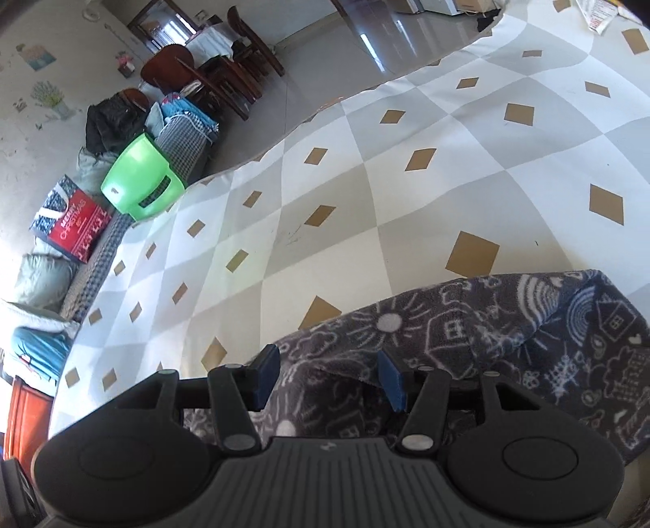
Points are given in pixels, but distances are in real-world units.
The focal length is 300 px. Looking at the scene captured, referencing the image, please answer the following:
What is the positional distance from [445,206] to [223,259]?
1.368 ft

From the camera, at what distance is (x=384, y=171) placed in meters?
0.429

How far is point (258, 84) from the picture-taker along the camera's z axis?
6.895 ft

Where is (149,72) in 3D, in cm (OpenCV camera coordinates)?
(-117.3, -137.9, 137.3)

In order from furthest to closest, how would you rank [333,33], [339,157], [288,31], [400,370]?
1. [288,31]
2. [333,33]
3. [339,157]
4. [400,370]

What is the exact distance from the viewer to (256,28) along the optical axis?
9.676ft

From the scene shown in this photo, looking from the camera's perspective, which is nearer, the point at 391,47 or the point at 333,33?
the point at 391,47

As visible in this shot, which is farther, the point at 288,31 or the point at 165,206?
the point at 288,31

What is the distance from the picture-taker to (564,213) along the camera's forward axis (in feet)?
0.737

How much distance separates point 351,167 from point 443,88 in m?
0.264

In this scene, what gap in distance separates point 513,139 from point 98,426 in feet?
1.444

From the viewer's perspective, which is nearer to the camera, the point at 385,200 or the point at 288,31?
the point at 385,200

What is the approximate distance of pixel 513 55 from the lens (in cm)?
39.1

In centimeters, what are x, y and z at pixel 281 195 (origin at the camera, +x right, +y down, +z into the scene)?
(-8.9, -16.8, 57.0)

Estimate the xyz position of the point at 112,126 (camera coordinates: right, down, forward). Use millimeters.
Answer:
(-1402, -1013, 1406)

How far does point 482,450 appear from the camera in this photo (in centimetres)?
4.9

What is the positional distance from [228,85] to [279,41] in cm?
229.2

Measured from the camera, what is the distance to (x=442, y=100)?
454mm

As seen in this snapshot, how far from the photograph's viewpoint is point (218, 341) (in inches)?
15.88

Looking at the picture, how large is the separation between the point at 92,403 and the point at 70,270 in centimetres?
84.3

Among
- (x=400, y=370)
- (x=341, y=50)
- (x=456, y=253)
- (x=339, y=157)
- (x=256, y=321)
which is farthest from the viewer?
(x=341, y=50)

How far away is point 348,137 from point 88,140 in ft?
6.454

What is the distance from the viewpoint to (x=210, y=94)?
67.76 inches
